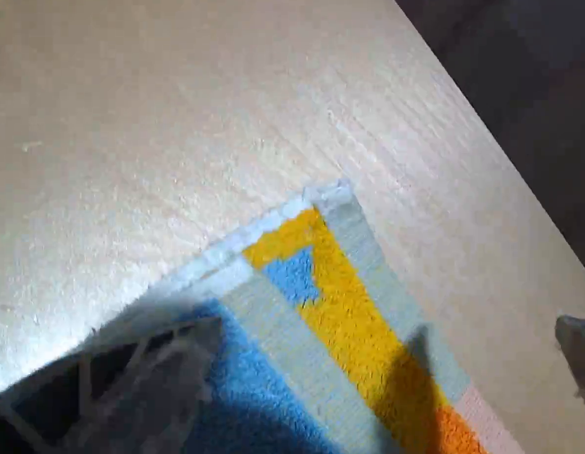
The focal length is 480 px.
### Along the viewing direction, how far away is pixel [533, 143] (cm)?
Its depth is about 82.0 cm.

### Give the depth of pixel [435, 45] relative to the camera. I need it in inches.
Approximately 34.8 in.

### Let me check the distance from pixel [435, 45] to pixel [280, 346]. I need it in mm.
Best guess: 874 mm.

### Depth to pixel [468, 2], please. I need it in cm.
Maybe 77.2 cm.

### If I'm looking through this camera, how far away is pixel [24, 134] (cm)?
Its depth is about 17.5 cm.

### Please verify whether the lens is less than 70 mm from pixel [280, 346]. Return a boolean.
false

